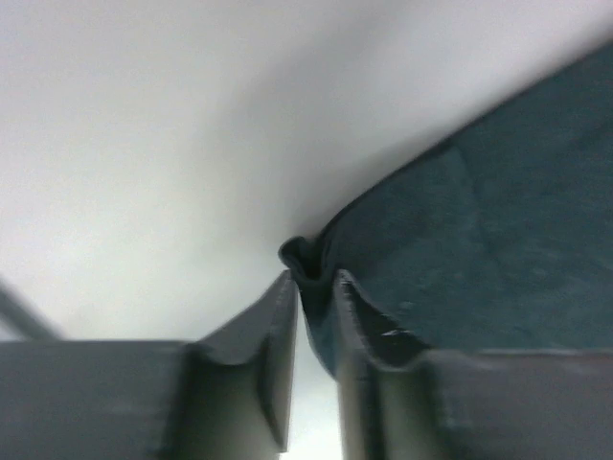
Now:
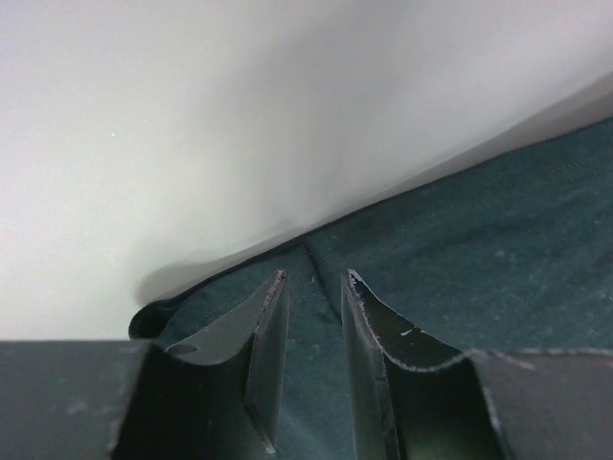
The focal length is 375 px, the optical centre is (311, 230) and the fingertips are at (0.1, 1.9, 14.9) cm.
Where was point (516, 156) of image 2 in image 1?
out of view
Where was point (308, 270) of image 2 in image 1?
[461, 174]
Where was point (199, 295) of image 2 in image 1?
[348, 220]
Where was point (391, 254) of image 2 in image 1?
[544, 148]
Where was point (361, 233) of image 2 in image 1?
[514, 124]
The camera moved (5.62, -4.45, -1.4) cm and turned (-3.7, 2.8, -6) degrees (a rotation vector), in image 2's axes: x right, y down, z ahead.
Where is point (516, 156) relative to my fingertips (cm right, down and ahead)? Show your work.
Same point in image 1: out of view, so can't triangulate
Depth by eye ≈ 14.8 cm
Right of the camera = (x - centre x) * depth / focal length = (516 - 311) * 14.8 / 375 = 8.1 cm
Down from the camera = (y - centre y) * depth / focal length = (156 - 230) * 14.8 / 375 = -2.9 cm
From the fingertips = (right, down, depth) - fingertips = (8.1, -2.9, 14.8) - (0.1, 1.9, 14.9) = (8.0, -4.8, -0.1) cm
Between the fingers? no
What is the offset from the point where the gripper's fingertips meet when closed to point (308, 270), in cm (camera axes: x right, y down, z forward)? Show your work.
Same point in image 1: (461, 174)
Lens distortion: small
Without the rotation = (461, 174) rotated by (3.7, -2.8, 6) degrees = (448, 165)
Shift in x = 448 - 308 = 140 px
Pixels from centre = 448 - 311 = 137 px
Depth = (focal length * move right - pixels from centre * move ahead) / shift = (375 * 5.62 - 137 * (-1.4)) / 140 = (2107.5 - (-191.8)) / 140 = 2299.3 / 140 = 16.4 cm
Right of the camera = (x - centre x) * depth / focal length = (308 - 311) * 16.4 / 375 = -0.1 cm
Down from the camera = (y - centre y) * depth / focal length = (270 - 230) * 16.4 / 375 = 1.7 cm
From the fingertips = (right, down, depth) - fingertips = (-0.1, 1.7, 16.4) - (0.1, 1.9, 14.9) = (-0.2, -0.2, 1.5) cm
Between the fingers? maybe
